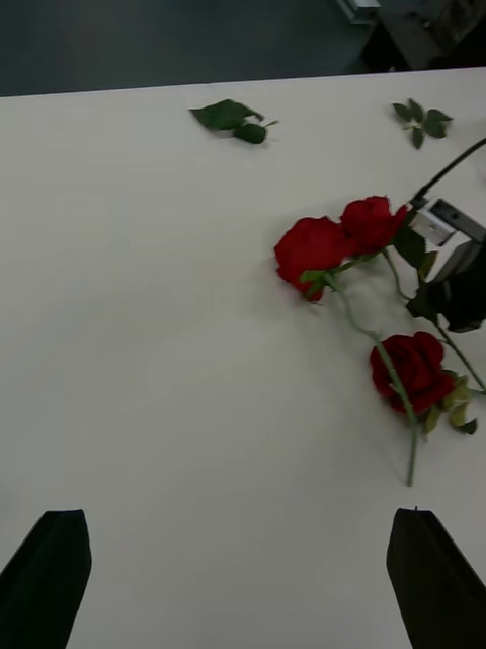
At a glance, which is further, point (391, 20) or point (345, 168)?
point (391, 20)

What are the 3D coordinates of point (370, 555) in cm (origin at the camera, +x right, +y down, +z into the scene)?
(12.3, 22.0, 37.6)

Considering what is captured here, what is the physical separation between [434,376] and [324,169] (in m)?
0.32

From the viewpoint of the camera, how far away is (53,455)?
321 millimetres

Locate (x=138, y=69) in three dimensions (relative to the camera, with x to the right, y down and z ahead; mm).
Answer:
(-417, -1039, 1599)

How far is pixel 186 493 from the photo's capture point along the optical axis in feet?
1.13

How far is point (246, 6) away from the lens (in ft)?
6.53

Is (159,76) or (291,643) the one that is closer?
(291,643)

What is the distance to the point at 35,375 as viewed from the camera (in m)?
0.34

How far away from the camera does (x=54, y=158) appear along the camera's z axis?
1.392ft

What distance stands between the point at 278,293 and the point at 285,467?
0.19 m

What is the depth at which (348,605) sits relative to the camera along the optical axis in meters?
0.35

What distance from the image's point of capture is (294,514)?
1.202 ft

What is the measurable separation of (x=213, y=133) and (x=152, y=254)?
0.21 m

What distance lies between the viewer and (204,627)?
0.31 meters

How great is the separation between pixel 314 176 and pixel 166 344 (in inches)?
12.84

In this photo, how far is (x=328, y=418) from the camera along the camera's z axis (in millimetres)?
416

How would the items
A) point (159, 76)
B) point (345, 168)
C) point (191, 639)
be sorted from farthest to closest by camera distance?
1. point (159, 76)
2. point (345, 168)
3. point (191, 639)

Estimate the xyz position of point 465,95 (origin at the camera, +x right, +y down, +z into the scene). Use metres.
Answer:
(0.451, -0.460, 0.789)

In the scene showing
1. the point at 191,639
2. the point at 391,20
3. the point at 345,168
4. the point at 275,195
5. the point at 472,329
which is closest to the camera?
the point at 191,639

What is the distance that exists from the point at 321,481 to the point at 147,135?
43.8 cm

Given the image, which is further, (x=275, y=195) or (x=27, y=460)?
(x=275, y=195)

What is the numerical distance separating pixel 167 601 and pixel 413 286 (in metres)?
0.45
